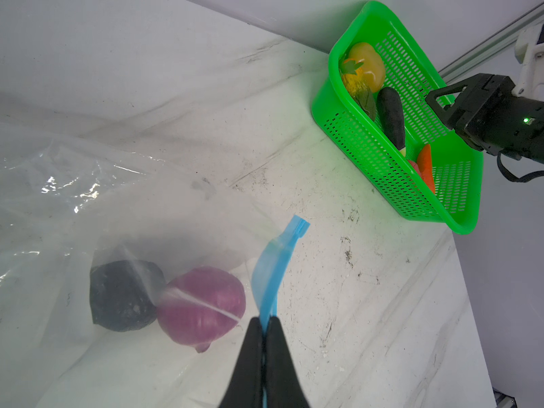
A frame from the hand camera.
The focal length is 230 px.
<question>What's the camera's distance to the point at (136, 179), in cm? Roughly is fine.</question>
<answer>Approximately 26 centimetres</answer>
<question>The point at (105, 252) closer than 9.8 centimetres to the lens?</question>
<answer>No</answer>
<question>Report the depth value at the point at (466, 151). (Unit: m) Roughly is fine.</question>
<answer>Approximately 0.50 metres</answer>
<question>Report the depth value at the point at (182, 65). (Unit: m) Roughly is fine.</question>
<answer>Approximately 0.31 metres</answer>
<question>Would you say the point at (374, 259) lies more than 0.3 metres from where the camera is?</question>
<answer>Yes</answer>
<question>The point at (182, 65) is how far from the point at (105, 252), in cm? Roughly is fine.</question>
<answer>Approximately 24 centimetres</answer>
